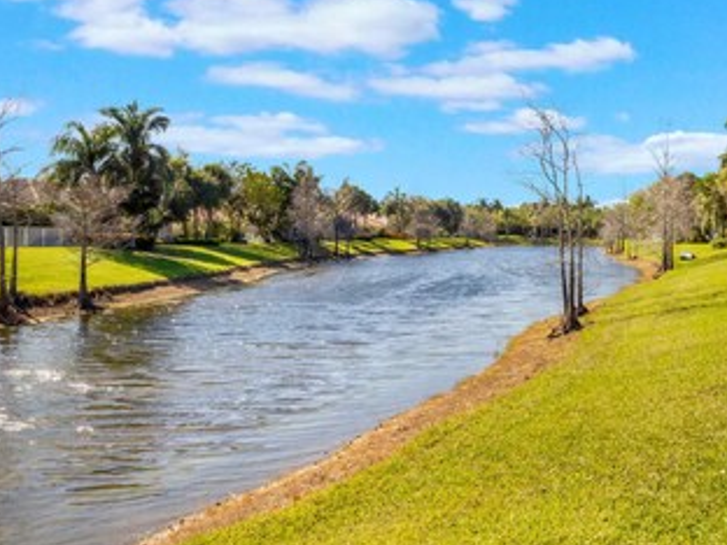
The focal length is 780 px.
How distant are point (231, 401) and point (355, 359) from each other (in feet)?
21.3

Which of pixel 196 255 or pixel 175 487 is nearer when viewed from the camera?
pixel 175 487

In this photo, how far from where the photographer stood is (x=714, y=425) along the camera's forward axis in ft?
34.6

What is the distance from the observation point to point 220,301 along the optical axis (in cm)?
4778

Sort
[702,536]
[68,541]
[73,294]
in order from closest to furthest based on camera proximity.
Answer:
[702,536] → [68,541] → [73,294]

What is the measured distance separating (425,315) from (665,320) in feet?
58.6

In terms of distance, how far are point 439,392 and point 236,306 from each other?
26312 mm

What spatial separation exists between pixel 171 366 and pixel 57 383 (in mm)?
3647

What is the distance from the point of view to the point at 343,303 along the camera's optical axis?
1788 inches

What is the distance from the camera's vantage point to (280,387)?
879 inches

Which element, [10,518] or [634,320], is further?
[634,320]

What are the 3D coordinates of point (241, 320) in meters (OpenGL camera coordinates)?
(-5.64, -2.22, -38.63)

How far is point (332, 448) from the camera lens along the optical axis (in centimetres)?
1579

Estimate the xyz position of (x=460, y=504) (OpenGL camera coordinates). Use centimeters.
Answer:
(118, -274, -937)

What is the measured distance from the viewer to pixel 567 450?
35.5ft

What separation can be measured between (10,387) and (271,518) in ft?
49.0

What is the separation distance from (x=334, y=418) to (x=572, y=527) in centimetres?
1099

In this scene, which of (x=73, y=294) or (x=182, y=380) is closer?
(x=182, y=380)

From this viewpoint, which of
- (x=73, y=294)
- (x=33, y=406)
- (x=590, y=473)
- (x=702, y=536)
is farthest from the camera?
(x=73, y=294)

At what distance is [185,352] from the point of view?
29.0 m

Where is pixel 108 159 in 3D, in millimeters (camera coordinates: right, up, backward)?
(-19642, 8972, -64184)

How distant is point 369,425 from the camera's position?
17.5 m

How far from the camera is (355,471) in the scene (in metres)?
12.5
